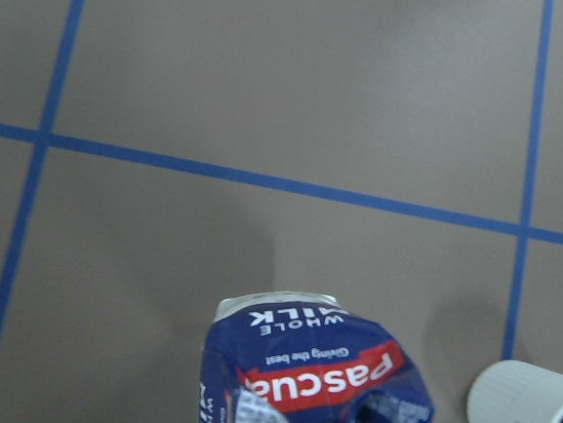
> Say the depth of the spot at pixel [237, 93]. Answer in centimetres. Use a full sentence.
From the lens, the spot at pixel [237, 93] is about 37.9 centimetres away.
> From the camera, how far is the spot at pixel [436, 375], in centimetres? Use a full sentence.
The camera sees the spot at pixel [436, 375] at a depth of 38.8 centimetres.
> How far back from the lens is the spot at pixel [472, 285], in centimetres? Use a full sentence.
Looking through the camera, the spot at pixel [472, 285] is about 39.7 centimetres away.
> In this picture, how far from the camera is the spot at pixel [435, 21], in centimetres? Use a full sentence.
From the lens, the spot at pixel [435, 21] is about 40.8 centimetres away.
